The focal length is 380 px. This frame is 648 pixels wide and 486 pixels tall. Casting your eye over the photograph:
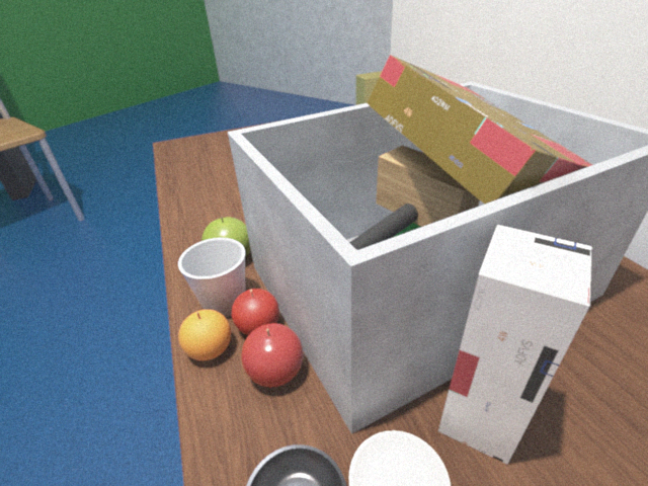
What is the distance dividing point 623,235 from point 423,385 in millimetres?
296

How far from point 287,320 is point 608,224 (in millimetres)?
386

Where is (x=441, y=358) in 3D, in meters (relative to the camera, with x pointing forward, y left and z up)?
(0.390, -0.121, -0.119)

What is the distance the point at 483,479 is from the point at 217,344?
30.0 centimetres

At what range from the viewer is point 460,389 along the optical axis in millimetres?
330

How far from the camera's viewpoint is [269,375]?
0.396m

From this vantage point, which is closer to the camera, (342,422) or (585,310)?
(585,310)

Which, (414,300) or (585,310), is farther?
(414,300)

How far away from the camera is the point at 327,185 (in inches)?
22.42

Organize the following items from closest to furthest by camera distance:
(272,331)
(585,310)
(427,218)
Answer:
1. (585,310)
2. (272,331)
3. (427,218)

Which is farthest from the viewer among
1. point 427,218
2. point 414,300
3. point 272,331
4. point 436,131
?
point 427,218

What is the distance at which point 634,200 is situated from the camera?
0.410 metres

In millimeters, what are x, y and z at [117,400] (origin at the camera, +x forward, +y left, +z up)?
(1116, 605, -463)

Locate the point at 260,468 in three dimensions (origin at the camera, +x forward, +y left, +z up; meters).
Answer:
(0.342, 0.057, -0.203)

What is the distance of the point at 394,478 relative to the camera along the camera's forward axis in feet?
1.131

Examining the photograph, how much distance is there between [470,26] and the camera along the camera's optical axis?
0.869 meters

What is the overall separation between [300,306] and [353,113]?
0.281 metres

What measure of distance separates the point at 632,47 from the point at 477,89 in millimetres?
244

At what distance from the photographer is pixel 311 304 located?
369 mm

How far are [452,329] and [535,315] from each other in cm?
12.1

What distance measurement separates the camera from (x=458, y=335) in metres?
0.380

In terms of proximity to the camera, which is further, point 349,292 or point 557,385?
point 557,385

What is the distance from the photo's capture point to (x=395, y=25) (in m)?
1.135
